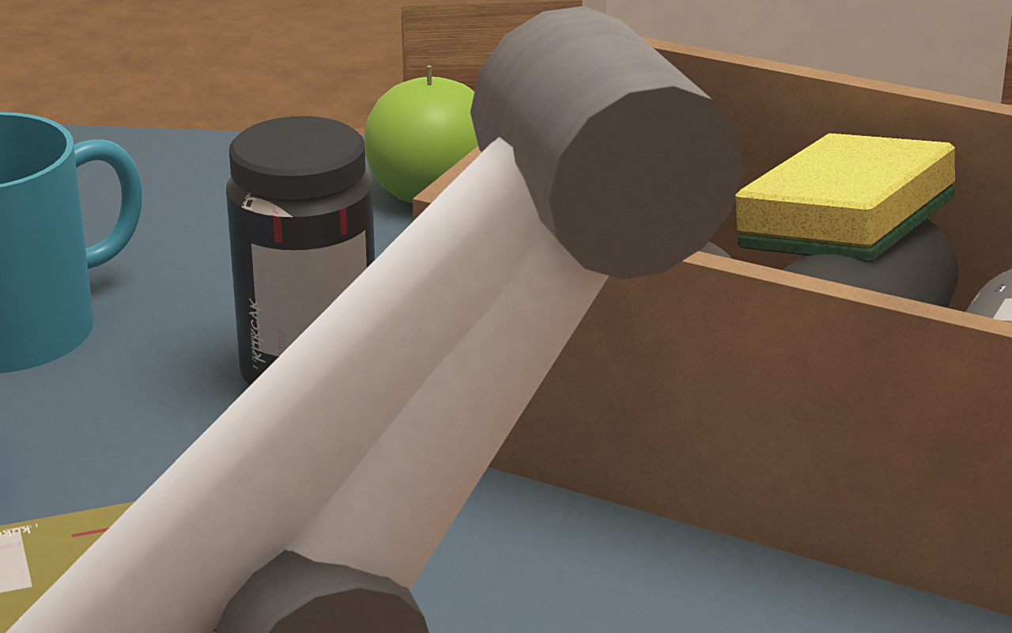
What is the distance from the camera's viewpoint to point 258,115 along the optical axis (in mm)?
3228

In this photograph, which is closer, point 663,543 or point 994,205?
point 663,543

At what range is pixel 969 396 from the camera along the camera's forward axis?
0.774 metres

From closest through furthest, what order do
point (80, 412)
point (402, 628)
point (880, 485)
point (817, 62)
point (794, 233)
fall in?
point (402, 628) → point (880, 485) → point (794, 233) → point (80, 412) → point (817, 62)

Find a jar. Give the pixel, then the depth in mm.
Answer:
(294, 229), 893 mm

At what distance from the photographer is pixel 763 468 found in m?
0.832

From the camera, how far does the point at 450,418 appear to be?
0.563 m

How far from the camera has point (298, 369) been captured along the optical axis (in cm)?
56.7

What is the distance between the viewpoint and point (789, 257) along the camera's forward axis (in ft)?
3.303

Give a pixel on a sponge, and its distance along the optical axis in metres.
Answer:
[846,196], 0.855 metres

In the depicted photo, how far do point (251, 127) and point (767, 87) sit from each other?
0.782 feet

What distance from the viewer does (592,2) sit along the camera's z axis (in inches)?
94.96

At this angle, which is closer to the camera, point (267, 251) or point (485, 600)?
point (485, 600)

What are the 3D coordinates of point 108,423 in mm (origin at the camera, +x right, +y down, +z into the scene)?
(-175, 47, 929)

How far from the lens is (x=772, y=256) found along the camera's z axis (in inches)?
39.80

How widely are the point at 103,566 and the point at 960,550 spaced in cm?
36.3

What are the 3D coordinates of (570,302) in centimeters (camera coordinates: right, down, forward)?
(1.7, -0.4, 56.0)

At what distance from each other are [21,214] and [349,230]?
0.151 m

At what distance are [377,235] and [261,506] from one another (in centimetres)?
52.4
